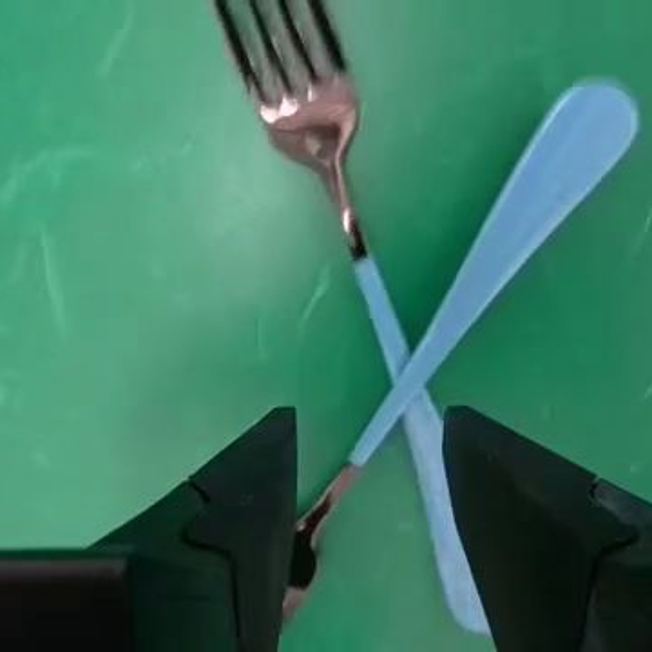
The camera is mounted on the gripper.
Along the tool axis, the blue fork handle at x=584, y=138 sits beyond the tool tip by 1.3 in.
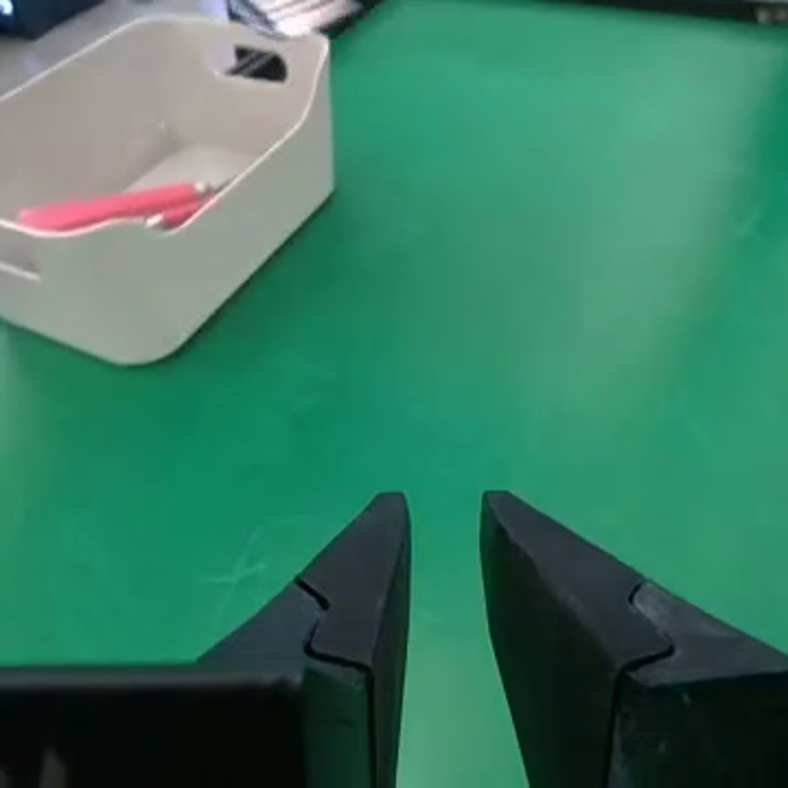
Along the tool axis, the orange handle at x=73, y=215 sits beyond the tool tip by 8.1 in.
